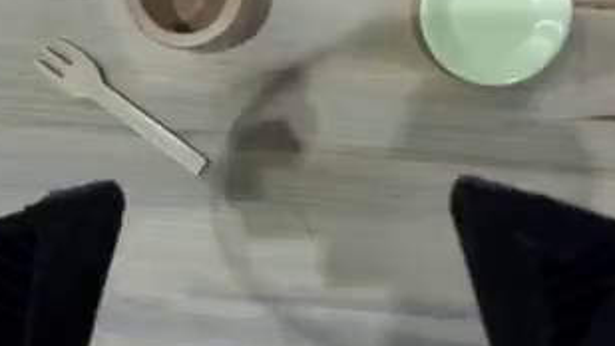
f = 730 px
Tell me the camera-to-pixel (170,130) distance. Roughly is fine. Approx. 16 inches
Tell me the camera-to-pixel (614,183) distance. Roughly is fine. Approx. 16 inches
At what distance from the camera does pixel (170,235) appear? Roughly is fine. Approx. 17 inches
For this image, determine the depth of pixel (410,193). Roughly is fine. Approx. 16 inches
